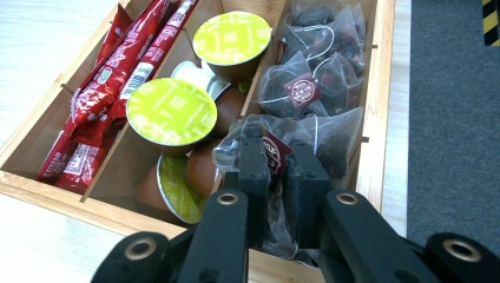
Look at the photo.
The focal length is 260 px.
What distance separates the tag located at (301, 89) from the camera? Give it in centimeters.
Looks like 17.5 centimeters.
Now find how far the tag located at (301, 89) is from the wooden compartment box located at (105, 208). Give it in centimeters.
Roughly 13.8 centimeters in a straight line.
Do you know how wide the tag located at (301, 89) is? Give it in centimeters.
Close to 1.9 centimeters.
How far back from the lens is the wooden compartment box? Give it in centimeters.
Roughly 13.5 centimeters from the viewpoint.
